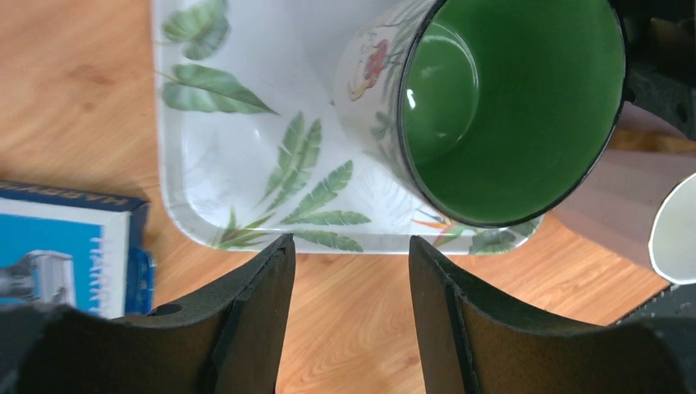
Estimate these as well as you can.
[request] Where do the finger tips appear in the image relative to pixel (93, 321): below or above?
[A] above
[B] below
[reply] A
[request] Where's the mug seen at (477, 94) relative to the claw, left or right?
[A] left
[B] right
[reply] B
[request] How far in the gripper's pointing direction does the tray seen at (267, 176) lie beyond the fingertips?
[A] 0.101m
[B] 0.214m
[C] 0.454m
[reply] A
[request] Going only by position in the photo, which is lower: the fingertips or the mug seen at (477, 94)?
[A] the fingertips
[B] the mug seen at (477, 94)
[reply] A
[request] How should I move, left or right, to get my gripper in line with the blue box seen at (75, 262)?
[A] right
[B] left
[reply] B
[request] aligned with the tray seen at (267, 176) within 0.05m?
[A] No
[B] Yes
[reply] A
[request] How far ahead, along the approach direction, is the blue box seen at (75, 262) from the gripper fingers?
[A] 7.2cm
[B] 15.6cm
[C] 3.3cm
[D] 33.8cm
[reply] C
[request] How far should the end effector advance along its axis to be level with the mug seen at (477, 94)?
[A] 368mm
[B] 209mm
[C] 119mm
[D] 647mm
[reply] C
